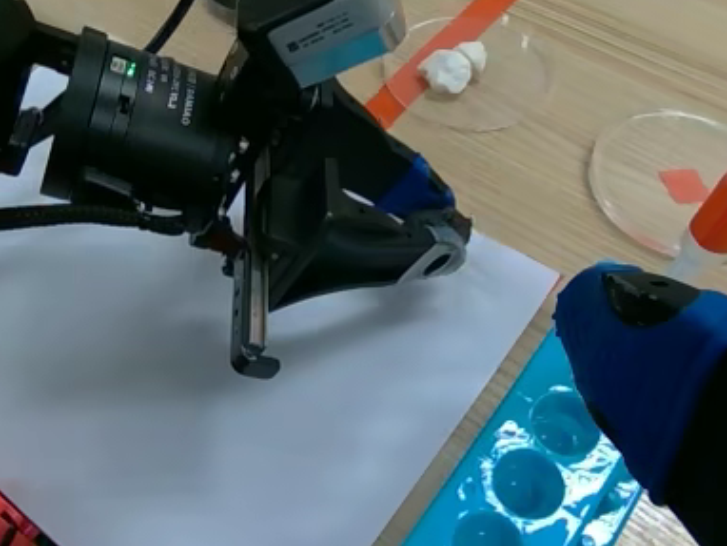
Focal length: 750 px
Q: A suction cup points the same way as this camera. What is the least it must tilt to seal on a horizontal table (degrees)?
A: 34°
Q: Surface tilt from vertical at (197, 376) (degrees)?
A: 89°
